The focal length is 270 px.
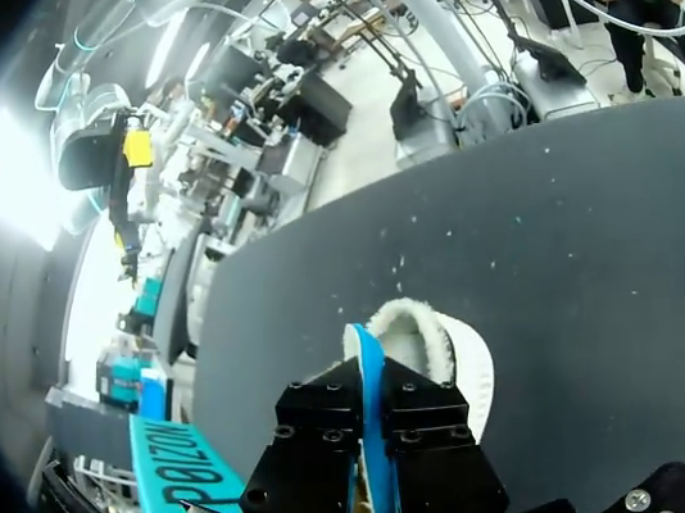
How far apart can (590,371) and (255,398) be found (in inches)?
13.61

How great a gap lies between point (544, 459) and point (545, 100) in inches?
37.00

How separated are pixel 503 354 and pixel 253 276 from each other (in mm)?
381

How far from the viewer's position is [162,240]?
13.044 ft

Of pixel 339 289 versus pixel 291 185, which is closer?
pixel 339 289

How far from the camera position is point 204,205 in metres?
3.740

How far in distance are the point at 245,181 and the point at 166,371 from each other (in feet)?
5.722

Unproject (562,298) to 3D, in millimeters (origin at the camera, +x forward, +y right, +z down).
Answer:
(116, 125, 23)

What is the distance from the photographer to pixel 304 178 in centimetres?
194.7

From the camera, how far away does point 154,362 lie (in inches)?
51.39

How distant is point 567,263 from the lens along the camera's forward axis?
0.394 feet

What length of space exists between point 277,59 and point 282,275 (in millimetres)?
4157

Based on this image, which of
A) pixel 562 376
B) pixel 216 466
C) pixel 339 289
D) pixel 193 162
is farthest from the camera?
pixel 193 162

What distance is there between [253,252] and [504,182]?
0.411 metres

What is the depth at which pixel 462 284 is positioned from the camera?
170 mm

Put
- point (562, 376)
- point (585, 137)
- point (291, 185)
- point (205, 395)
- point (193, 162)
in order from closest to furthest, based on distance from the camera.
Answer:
point (562, 376) → point (585, 137) → point (205, 395) → point (291, 185) → point (193, 162)

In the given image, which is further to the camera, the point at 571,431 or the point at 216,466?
the point at 216,466

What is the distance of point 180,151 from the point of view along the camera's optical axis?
11.423 ft

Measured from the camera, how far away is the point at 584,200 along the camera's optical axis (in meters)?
0.120

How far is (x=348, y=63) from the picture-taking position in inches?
116.51

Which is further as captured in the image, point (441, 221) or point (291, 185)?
point (291, 185)

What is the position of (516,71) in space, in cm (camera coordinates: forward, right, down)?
(69.0, 63.2, -72.0)

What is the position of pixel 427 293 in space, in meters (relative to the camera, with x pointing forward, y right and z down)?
(0.187, 0.061, 0.026)
